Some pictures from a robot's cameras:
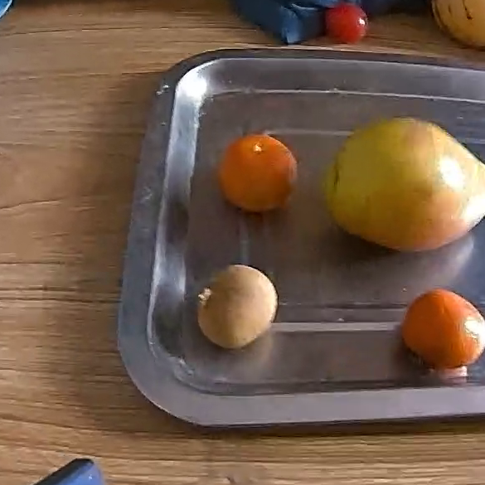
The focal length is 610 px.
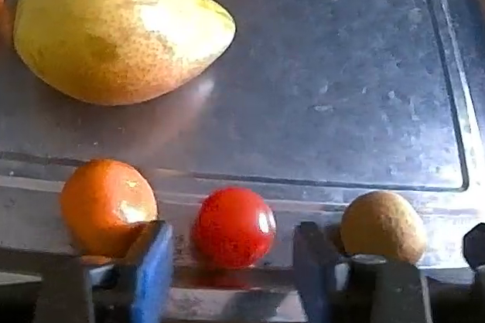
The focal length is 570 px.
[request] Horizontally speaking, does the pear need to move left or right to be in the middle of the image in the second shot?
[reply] Right.
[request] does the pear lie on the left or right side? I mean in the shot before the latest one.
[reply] Right.
